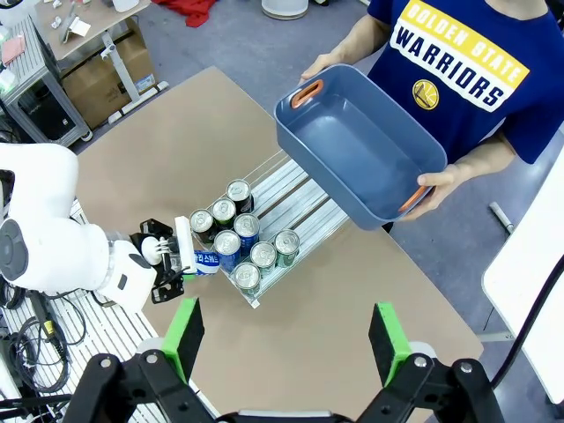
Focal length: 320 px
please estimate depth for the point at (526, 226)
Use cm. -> It's about 81.0 cm away.
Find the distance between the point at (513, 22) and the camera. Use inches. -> I'd say 12.9 in.
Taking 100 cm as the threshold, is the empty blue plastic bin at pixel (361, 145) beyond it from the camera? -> no
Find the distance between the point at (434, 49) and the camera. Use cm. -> Maybe 48.1 cm.
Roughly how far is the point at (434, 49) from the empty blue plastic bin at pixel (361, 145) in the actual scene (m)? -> Close to 0.245 m.
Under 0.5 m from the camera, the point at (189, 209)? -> no
